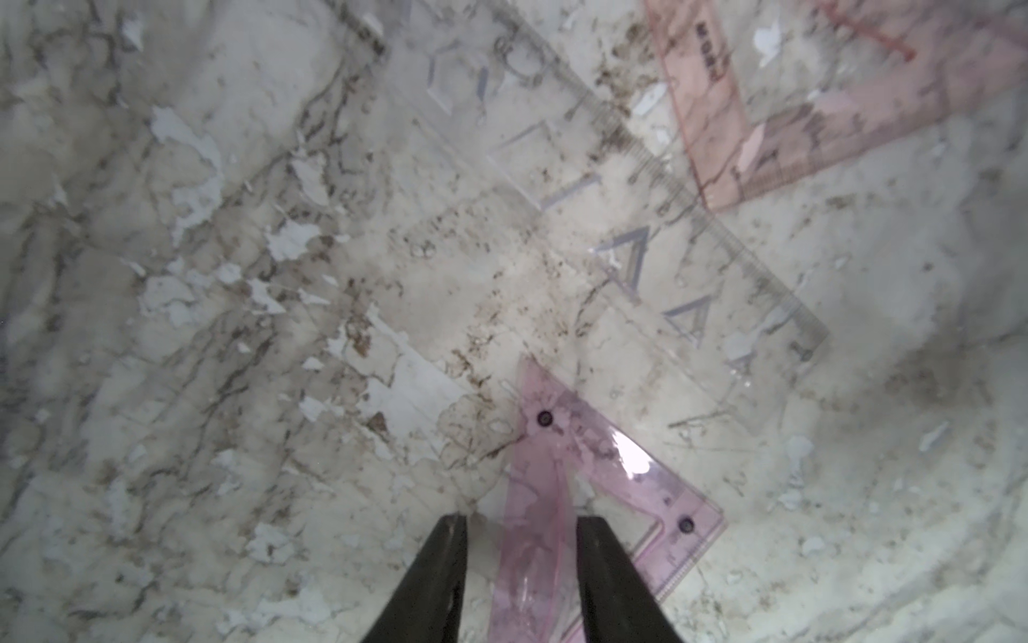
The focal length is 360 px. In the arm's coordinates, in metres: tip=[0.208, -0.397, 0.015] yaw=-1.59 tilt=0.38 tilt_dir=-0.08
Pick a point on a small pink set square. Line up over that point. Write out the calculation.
Small pink set square: pixel (589, 462)
Where the gripper would land: (518, 525)
Gap right in the image ≈ 0.020 m
Gap up in the image ≈ 0.016 m
Image right, in the arm's axes = (cos(yaw), sin(yaw)) = (cos(-1.59), sin(-1.59)) = (-0.019, -1.000)
Image up, in the arm's axes = (-sin(yaw), cos(yaw)) = (1.000, -0.019)
Move = gap right · image right + gap up · image up = 0.020 · (-0.019, -1.000) + 0.016 · (1.000, -0.019) = (0.016, -0.020) m
New position = tip + move = (0.208, -0.397) + (0.016, -0.020) = (0.224, -0.417) m
Length of the move = √(0.016² + (-0.020)²) = 0.026 m
Lined up to begin with (within 0.02 m)? 0.026 ≥ 0.02, so no
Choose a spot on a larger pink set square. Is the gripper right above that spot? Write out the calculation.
Larger pink set square: pixel (778, 112)
Where the gripper would land: (518, 525)
Gap right in the image ≈ 0.063 m
Gap up in the image ≈ 0.098 m
Image right, in the arm's axes = (cos(yaw), sin(yaw)) = (cos(-1.59), sin(-1.59)) = (-0.019, -1.000)
Image up, in the arm's axes = (-sin(yaw), cos(yaw)) = (1.000, -0.019)
Move = gap right · image right + gap up · image up = 0.063 · (-0.019, -1.000) + 0.098 · (1.000, -0.019) = (0.097, -0.065) m
New position = tip + move = (0.208, -0.397) + (0.097, -0.065) = (0.305, -0.462) m
Length of the move = √(0.097² + (-0.065)²) = 0.117 m
Lined up (within 0.02 m)? 0.117 ≥ 0.02, so no
